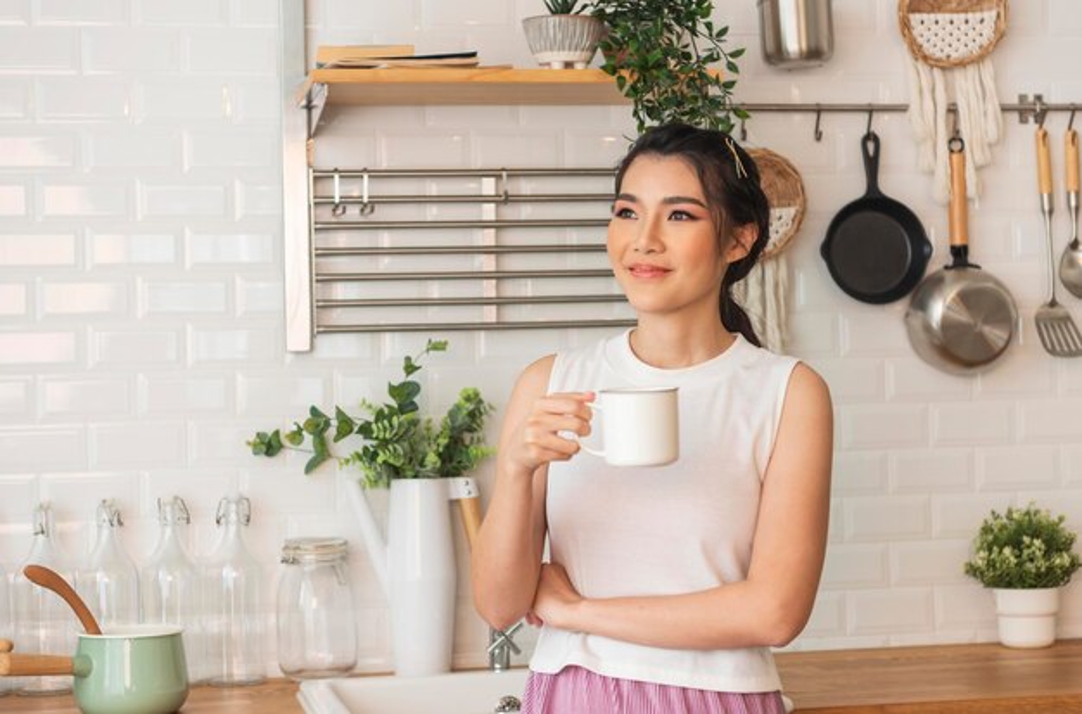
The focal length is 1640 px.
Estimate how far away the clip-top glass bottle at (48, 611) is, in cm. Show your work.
Edges: (46, 502), (44, 692)
Real size ≈ 32.6 cm
Size in pixels = sqrt((46 - 44)^2 + (692 - 502)^2) = 190 px
Depth = focal length * real size / size in pixels = 1640 * 32.6 / 190 = 281.4 cm
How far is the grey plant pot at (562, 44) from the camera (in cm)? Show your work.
Edges: (523, 33), (602, 33)
Real size ≈ 13.3 cm
Size in pixels = 602 - 523 = 79 px
Depth = focal length * real size / size in pixels = 1640 * 13.3 / 79 = 276.1 cm
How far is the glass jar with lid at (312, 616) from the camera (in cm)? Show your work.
Edges: (317, 537), (316, 678)
Real size ≈ 24.6 cm
Size in pixels = sqrt((317 - 316)^2 + (678 - 537)^2) = 141 px
Depth = focal length * real size / size in pixels = 1640 * 24.6 / 141 = 286.1 cm
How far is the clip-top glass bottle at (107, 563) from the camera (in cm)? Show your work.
Edges: (100, 501), (112, 625)
Real size ≈ 21.5 cm
Size in pixels = sqrt((112 - 100)^2 + (625 - 501)^2) = 125 px
Depth = focal length * real size / size in pixels = 1640 * 21.5 / 125 = 282.1 cm
